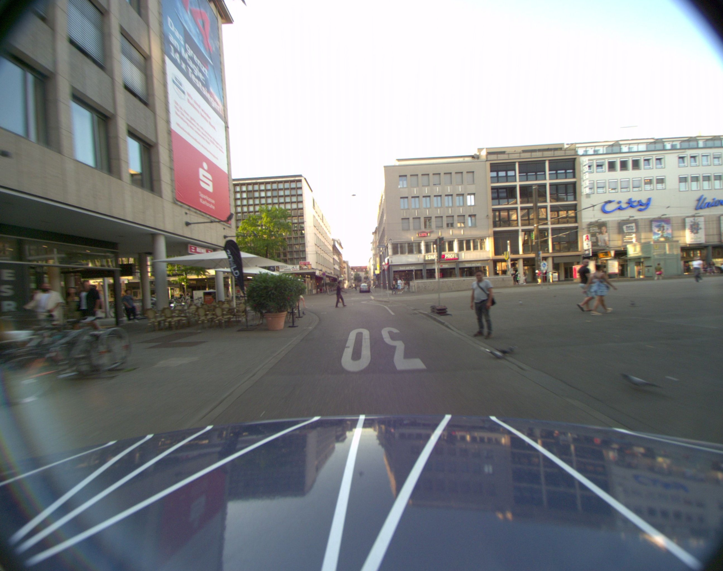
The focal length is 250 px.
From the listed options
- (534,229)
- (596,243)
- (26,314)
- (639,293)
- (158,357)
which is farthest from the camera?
(596,243)

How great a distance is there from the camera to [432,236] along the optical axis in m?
37.7

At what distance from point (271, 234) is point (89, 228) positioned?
2607cm

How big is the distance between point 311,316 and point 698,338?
12556 millimetres

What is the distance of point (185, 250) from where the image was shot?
45.8 ft

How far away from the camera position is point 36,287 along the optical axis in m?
8.82

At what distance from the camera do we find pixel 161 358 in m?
6.05

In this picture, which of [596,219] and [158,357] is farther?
[596,219]

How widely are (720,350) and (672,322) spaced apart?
2.69m

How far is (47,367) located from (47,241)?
9.12 meters

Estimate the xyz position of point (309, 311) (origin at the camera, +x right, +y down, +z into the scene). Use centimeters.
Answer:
(-339, 143, 1605)

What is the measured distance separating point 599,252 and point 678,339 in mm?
44490

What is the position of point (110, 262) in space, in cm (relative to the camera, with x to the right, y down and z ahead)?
(-1408, -143, 1415)

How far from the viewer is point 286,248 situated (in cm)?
3364

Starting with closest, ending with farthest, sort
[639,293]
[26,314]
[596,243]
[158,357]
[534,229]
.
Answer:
[158,357], [26,314], [639,293], [534,229], [596,243]

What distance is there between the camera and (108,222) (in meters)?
8.15

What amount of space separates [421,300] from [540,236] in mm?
30910

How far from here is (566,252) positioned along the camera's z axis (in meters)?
37.4

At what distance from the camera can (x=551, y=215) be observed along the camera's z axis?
37538 mm

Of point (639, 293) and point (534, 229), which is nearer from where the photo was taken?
point (639, 293)

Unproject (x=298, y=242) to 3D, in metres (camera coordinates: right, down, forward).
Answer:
(-9.69, -6.92, 38.09)

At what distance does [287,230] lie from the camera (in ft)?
104

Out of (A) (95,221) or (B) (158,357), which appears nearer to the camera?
(B) (158,357)
